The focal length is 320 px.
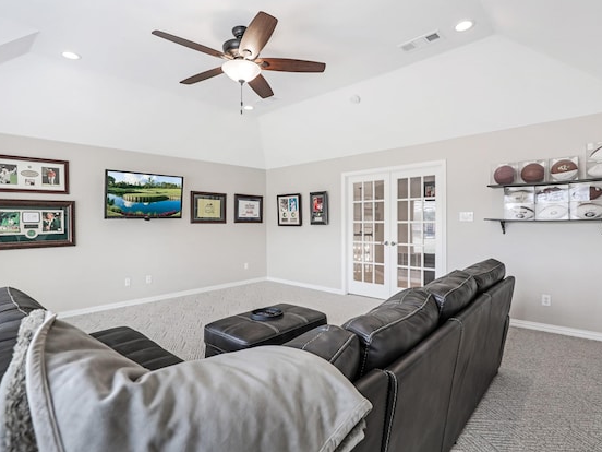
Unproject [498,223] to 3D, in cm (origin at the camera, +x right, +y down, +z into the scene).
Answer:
(244, -3, 397)

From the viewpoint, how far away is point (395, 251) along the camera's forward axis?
16.3 feet

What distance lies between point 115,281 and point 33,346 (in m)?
4.62

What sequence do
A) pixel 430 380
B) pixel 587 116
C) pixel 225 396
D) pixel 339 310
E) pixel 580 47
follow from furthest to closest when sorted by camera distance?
pixel 339 310 → pixel 587 116 → pixel 580 47 → pixel 430 380 → pixel 225 396

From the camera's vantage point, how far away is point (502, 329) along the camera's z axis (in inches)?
95.6

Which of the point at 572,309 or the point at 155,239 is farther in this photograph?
the point at 155,239

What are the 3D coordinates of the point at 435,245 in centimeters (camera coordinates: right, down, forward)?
(189, 27, 451)

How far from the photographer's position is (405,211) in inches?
191

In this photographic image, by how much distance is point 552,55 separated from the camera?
9.88 feet

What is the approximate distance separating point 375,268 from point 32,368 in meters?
4.95

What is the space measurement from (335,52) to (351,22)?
1.81 ft

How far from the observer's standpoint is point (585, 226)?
3.44 metres

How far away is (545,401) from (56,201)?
544 centimetres

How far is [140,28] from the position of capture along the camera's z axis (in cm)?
283

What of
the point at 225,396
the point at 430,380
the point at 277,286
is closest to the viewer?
the point at 225,396

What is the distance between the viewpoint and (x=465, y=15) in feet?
8.97

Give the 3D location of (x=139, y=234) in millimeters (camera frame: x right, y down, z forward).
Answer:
(-2483, 125, 4914)

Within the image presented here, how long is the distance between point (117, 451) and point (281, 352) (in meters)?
0.41

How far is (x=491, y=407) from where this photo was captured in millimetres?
2193

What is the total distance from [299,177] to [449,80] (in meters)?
3.07

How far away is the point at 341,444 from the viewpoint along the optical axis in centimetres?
75

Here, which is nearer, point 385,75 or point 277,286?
point 385,75

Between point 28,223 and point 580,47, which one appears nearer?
point 580,47
